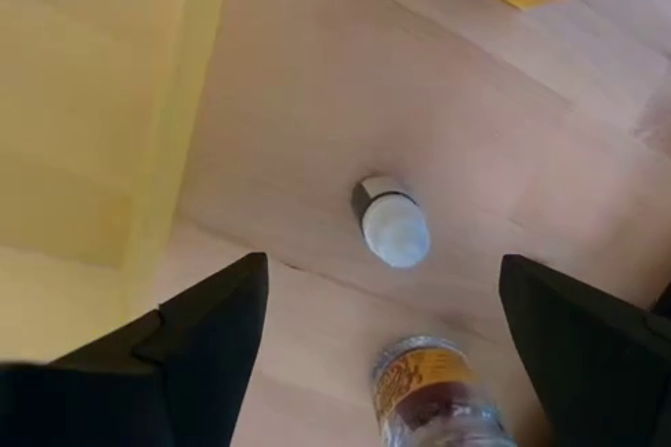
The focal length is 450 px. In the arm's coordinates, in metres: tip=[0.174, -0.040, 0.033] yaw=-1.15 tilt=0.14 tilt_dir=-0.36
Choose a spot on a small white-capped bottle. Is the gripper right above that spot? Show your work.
Small white-capped bottle: pixel (390, 222)
Going straight down, the gripper lands at: (384, 260)
Error right in the picture ≈ 0.001 m
Error up in the picture ≈ 0.009 m
Picture right, in the arm's axes = (cos(yaw), sin(yaw)) = (cos(-1.15), sin(-1.15)) = (0.408, -0.913)
Picture up, in the arm's axes = (-sin(yaw), cos(yaw)) = (0.913, 0.408)
Move = error right × picture right + error up × picture up = 0.001 × (0.408, -0.913) + 0.009 × (0.913, 0.408) = (0.009, 0.003) m
Target = tip + move = (0.174, -0.040) + (0.009, 0.003) = (0.183, -0.037) m
Length of the move = √(0.009² + 0.003²) = 0.009 m
Lined up (within 0.02 m)? 0.009 < 0.02, so yes
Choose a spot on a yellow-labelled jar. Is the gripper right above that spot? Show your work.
Yellow-labelled jar: pixel (439, 393)
Going straight down, the gripper lands at: (384, 260)
Error right in the picture ≈ 0.021 m
Error up in the picture ≈ -0.052 m
Picture right, in the arm's axes = (cos(yaw), sin(yaw)) = (cos(-1.15), sin(-1.15)) = (0.408, -0.913)
Picture up, in the arm's axes = (-sin(yaw), cos(yaw)) = (0.913, 0.408)
Move = error right × picture right + error up × picture up = 0.021 × (0.408, -0.913) + (-0.052) × (0.913, 0.408) = (-0.039, -0.040) m
Target = tip + move = (0.174, -0.040) + (-0.039, -0.040) = (0.135, -0.080) m
Length of the move = √((-0.039)² + (-0.040)²) = 0.056 m
Lined up (within 0.02 m)? 0.056 ≥ 0.02, so no
